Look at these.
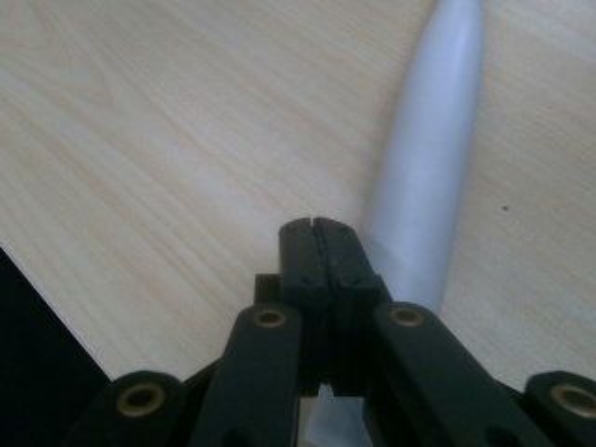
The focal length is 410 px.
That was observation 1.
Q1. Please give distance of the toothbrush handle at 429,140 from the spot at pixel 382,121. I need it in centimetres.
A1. 2.1

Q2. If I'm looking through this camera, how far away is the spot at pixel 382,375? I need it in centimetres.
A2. 6.8

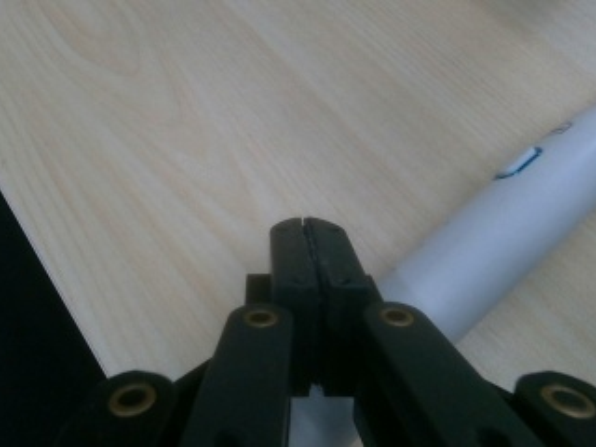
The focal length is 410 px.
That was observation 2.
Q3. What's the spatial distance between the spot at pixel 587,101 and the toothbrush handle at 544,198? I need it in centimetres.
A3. 5.2

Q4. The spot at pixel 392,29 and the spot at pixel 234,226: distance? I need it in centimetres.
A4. 9.9

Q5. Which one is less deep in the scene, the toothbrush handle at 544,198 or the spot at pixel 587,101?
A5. toothbrush handle at 544,198

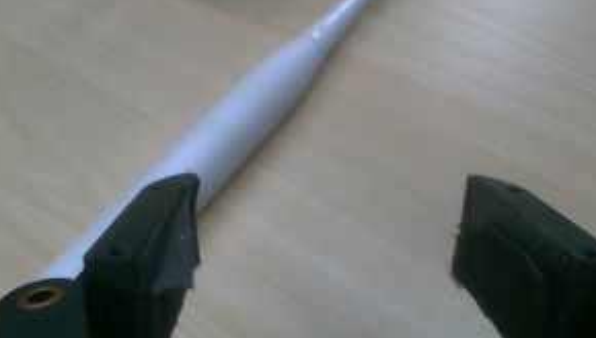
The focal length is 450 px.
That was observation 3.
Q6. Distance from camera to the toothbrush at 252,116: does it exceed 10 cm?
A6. Yes

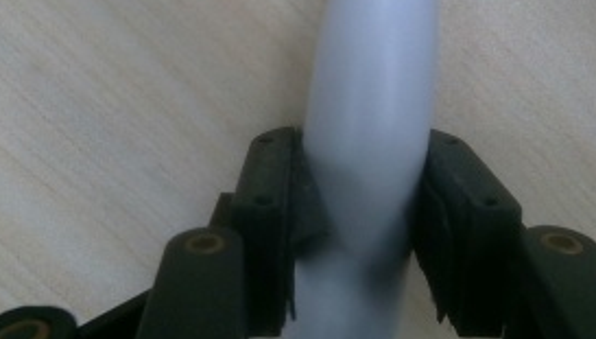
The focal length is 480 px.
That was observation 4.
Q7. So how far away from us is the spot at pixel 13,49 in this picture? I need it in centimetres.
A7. 10.8

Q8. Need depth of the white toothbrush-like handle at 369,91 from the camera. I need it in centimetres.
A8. 7.8

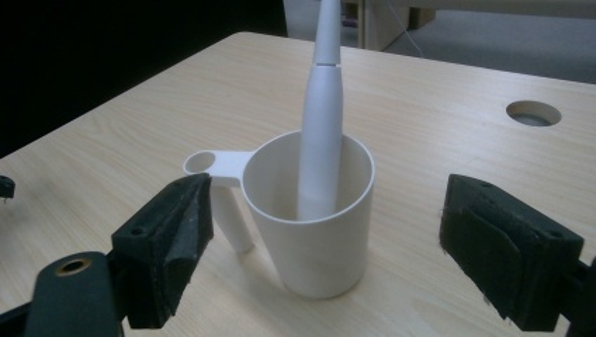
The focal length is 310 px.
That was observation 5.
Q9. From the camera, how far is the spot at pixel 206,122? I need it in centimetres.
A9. 40.2

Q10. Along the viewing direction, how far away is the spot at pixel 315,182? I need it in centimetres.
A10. 18.2

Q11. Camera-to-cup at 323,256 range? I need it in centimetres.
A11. 16.9

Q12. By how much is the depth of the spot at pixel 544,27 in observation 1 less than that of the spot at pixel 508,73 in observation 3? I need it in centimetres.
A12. 4.8

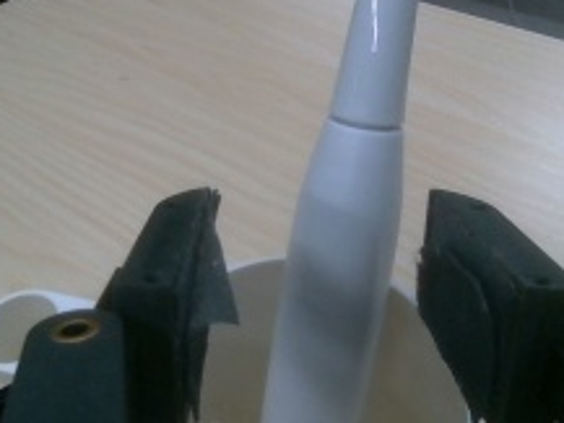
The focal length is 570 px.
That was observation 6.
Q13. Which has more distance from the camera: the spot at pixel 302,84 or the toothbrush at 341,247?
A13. spot at pixel 302,84

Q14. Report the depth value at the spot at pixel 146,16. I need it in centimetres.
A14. 43.8

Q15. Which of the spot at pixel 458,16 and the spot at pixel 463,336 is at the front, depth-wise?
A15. spot at pixel 463,336

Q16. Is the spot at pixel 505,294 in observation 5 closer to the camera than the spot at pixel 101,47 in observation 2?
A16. Yes

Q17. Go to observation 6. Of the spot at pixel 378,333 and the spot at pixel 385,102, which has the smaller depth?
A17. spot at pixel 385,102

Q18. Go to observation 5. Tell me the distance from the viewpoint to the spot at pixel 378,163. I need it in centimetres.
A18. 30.4

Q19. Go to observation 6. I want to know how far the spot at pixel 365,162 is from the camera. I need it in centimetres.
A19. 11.1

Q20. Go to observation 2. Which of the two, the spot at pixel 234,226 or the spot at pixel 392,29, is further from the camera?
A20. spot at pixel 392,29

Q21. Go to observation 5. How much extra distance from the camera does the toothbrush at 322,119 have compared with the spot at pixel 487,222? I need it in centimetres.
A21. 9.2

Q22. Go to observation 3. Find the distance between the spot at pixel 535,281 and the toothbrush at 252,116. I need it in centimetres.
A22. 12.9

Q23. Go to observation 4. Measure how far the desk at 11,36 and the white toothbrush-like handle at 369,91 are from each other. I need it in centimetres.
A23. 8.5

